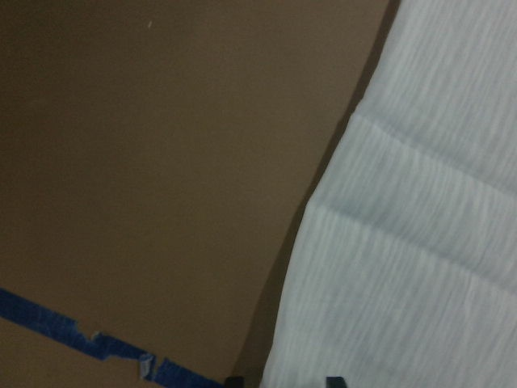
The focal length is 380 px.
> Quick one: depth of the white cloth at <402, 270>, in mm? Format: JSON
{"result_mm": 168}
